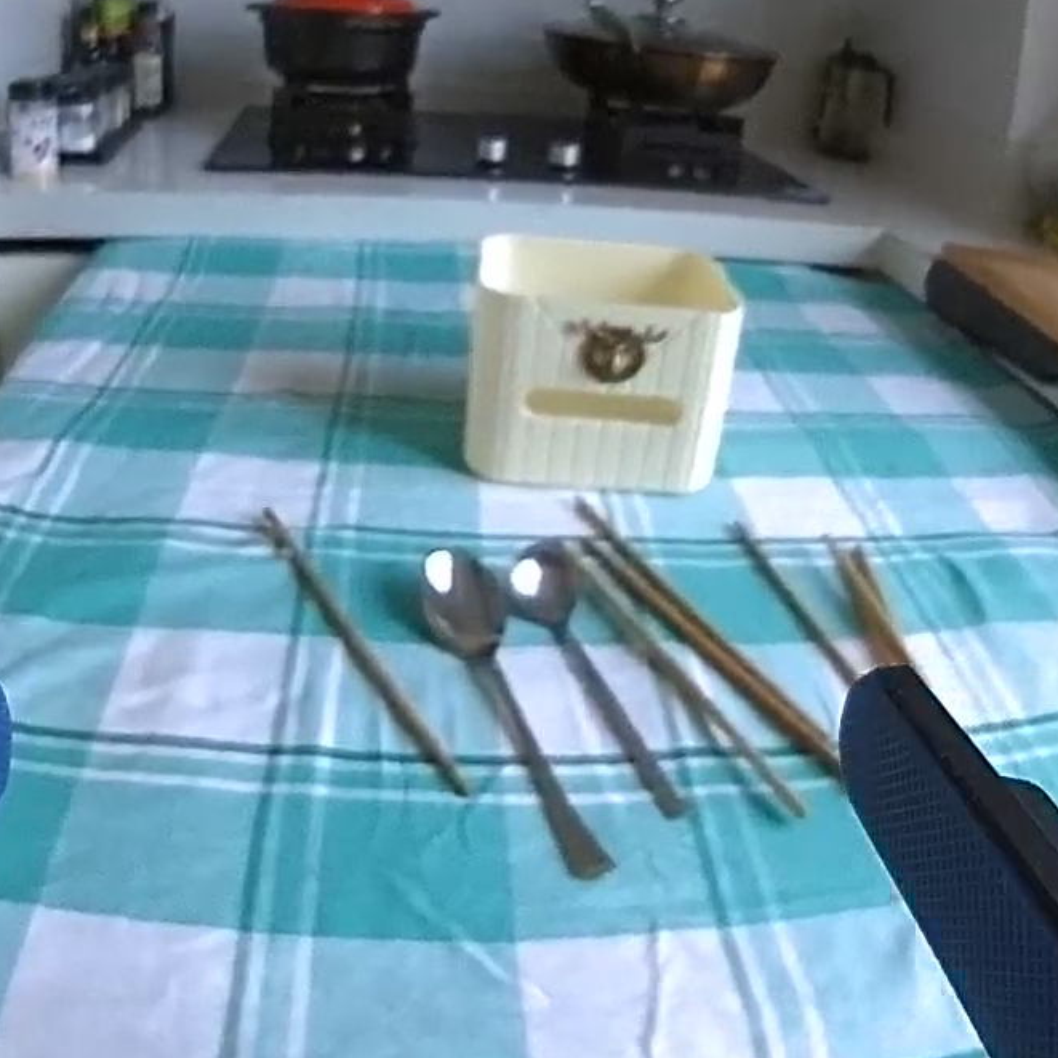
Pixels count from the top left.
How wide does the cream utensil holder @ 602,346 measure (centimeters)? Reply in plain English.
The real width of the cream utensil holder @ 602,346 is roughly 16.0 cm.
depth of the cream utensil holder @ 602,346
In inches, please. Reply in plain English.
From the lens, the cream utensil holder @ 602,346 is about 22.7 in away.
